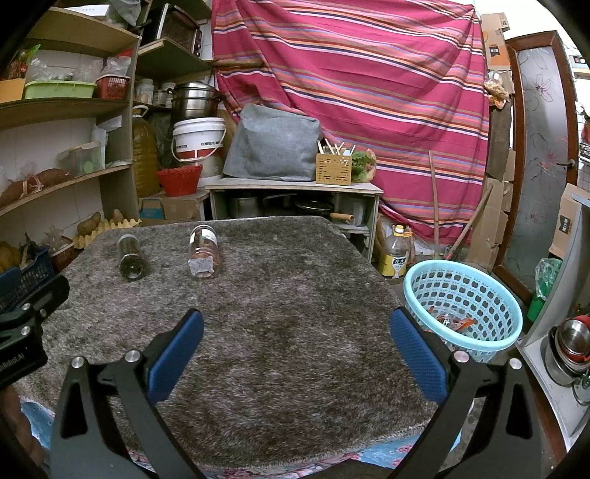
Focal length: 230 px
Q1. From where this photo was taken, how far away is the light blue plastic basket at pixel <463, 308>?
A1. 39.5 cm

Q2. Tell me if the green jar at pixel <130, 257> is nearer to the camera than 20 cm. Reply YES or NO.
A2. NO

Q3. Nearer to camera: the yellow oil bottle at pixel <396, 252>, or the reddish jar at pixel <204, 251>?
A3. The reddish jar

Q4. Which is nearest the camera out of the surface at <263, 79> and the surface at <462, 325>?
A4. The surface at <462, 325>

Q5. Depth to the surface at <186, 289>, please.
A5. 34.0 cm

